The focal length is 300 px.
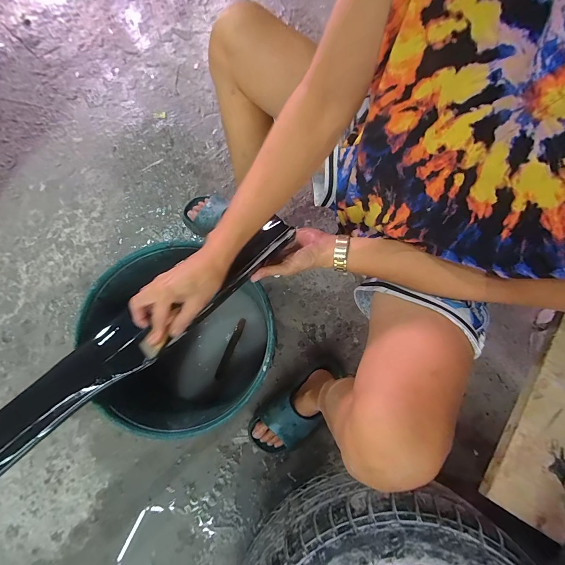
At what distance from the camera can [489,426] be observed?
0.74 m

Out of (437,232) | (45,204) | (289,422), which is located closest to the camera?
(437,232)

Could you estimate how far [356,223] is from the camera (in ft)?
1.67

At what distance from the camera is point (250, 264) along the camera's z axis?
0.44 meters

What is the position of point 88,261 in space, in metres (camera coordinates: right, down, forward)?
(-0.534, -0.058, 0.815)

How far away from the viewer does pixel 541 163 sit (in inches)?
8.56

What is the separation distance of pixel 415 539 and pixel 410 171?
567 mm

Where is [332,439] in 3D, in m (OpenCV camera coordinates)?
(0.123, 0.390, 0.731)

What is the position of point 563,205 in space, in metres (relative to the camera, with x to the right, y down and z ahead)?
(0.212, -0.058, 0.223)

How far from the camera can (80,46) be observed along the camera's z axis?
38.33 inches

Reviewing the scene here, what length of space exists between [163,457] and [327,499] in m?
0.40

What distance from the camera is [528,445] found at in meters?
0.38

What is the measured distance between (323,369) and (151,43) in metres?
1.17

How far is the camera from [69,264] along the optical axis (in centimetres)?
81.1

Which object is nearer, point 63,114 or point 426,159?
point 426,159

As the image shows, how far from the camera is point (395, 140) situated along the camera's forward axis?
33.8 centimetres

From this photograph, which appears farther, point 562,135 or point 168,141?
point 168,141

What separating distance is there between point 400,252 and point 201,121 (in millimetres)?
802

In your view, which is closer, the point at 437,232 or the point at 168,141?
the point at 437,232

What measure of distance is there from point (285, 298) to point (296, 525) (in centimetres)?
47.6

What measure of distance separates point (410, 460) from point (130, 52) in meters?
1.30

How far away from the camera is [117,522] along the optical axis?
0.67 meters

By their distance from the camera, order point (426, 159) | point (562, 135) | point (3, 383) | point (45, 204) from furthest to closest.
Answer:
point (45, 204) > point (3, 383) > point (426, 159) > point (562, 135)
